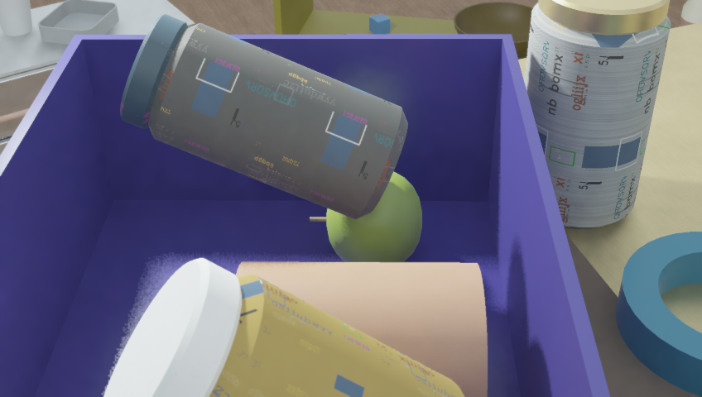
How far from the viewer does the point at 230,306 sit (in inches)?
11.07

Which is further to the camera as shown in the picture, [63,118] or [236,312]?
[63,118]

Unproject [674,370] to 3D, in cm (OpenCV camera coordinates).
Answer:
(16.6, 8.8, 47.4)

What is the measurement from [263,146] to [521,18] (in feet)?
3.877

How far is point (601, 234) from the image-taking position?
0.583 meters

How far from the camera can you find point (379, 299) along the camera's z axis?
1.311ft

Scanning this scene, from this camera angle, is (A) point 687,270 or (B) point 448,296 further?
(A) point 687,270

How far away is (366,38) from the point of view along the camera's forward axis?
0.544 meters

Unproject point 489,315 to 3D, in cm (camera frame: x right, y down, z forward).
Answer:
(7.8, 6.6, 51.9)

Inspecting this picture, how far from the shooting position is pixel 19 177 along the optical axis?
452 millimetres

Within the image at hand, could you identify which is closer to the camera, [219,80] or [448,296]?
[448,296]

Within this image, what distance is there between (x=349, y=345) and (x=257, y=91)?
0.621 ft

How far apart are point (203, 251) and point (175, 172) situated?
0.063m

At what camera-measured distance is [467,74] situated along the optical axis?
0.555 m

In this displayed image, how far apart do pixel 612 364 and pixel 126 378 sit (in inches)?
11.25

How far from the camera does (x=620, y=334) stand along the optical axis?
0.509 meters

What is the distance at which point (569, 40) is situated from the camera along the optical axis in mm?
515

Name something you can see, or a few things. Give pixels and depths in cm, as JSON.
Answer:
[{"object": "jar", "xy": [264, 116], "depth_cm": 45.3}]
